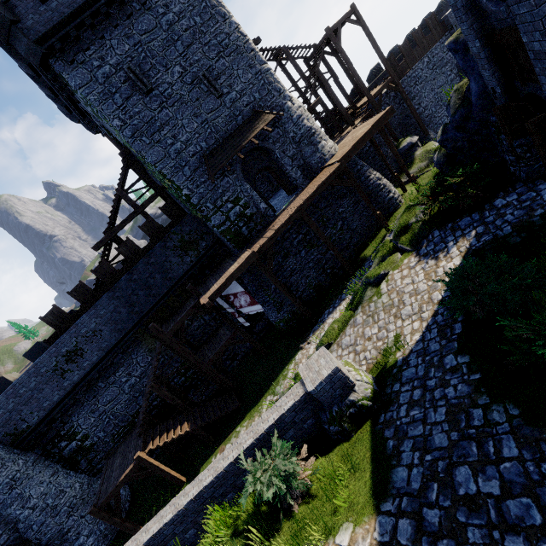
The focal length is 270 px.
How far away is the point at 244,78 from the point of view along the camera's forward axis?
16.9 metres

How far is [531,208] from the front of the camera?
26.6 feet

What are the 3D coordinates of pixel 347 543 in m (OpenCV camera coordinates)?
(1.15, 4.16, 4.21)

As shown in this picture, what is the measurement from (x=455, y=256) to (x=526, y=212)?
217 centimetres

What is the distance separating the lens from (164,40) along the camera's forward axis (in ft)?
50.1

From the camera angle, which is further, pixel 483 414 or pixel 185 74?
pixel 185 74

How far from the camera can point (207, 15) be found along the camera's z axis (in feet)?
51.9

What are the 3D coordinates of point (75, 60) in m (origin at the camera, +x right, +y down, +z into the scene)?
(-10.22, -11.02, 14.13)

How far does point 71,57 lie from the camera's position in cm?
1392

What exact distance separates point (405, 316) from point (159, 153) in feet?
50.6

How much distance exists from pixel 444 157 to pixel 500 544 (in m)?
13.0

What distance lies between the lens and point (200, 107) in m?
16.3

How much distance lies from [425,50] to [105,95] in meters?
27.2

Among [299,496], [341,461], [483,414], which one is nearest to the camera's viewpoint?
[483,414]

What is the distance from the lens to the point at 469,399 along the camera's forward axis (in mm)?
5254

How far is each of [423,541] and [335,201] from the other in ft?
59.0

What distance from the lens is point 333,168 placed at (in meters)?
16.7

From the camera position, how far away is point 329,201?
63.2 ft

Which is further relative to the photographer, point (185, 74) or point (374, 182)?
point (374, 182)

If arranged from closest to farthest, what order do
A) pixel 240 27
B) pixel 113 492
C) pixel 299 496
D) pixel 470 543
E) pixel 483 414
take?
pixel 470 543 < pixel 483 414 < pixel 299 496 < pixel 113 492 < pixel 240 27

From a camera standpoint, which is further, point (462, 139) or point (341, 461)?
point (462, 139)

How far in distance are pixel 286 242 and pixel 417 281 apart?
390 inches

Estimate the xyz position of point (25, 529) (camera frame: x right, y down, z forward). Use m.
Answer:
(-13.23, 13.69, 14.58)
